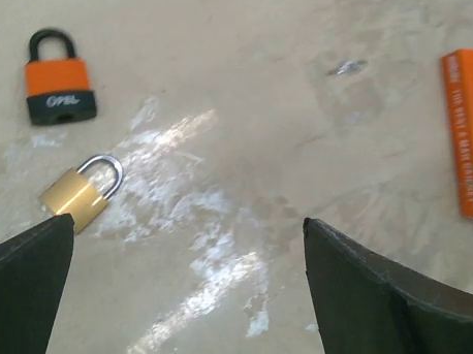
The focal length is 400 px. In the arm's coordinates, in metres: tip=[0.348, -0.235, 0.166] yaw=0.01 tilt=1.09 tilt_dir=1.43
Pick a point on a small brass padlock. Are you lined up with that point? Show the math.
Small brass padlock: at (72, 194)
Going straight down, the gripper lands at: (134, 238)
Error right in the picture ≈ -0.045 m
Error up in the picture ≈ 0.028 m
Picture right, in the arm's axes = (cos(yaw), sin(yaw)) = (cos(0.01), sin(0.01)) = (1.000, 0.010)
Picture up, in the arm's axes = (-sin(yaw), cos(yaw)) = (-0.010, 1.000)
Move = error right · picture right + error up · picture up = -0.045 · (1.000, 0.010) + 0.028 · (-0.010, 1.000) = (-0.045, 0.028) m
Target = tip + move = (0.348, -0.235) + (-0.045, 0.028) = (0.303, -0.207) m
Distance to move = √((-0.045)² + 0.028²) = 0.053 m
Lined up (within 0.02 m)? 0.053 ≥ 0.02, so no
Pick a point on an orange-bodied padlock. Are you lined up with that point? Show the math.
Orange-bodied padlock: at (61, 94)
Going straight down, the gripper lands at: (134, 238)
Error right in the picture ≈ -0.057 m
Error up in the picture ≈ 0.095 m
Picture right, in the arm's axes = (cos(yaw), sin(yaw)) = (cos(0.01), sin(0.01)) = (1.000, 0.010)
Picture up, in the arm's axes = (-sin(yaw), cos(yaw)) = (-0.010, 1.000)
Move = error right · picture right + error up · picture up = -0.057 · (1.000, 0.010) + 0.095 · (-0.010, 1.000) = (-0.058, 0.094) m
Target = tip + move = (0.348, -0.235) + (-0.058, 0.094) = (0.290, -0.141) m
Distance to move = √((-0.058)² + 0.094²) = 0.110 m
Lined up (within 0.02 m)? 0.110 ≥ 0.02, so no
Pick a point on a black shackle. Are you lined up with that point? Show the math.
Black shackle: at (42, 34)
Going straight down, the gripper lands at: (134, 238)
Error right in the picture ≈ -0.076 m
Error up in the picture ≈ 0.146 m
Picture right, in the arm's axes = (cos(yaw), sin(yaw)) = (cos(0.01), sin(0.01)) = (1.000, 0.010)
Picture up, in the arm's axes = (-sin(yaw), cos(yaw)) = (-0.010, 1.000)
Move = error right · picture right + error up · picture up = -0.076 · (1.000, 0.010) + 0.146 · (-0.010, 1.000) = (-0.077, 0.145) m
Target = tip + move = (0.348, -0.235) + (-0.077, 0.145) = (0.271, -0.090) m
Distance to move = √((-0.077)² + 0.145²) = 0.164 m
Lined up (within 0.02 m)? 0.164 ≥ 0.02, so no
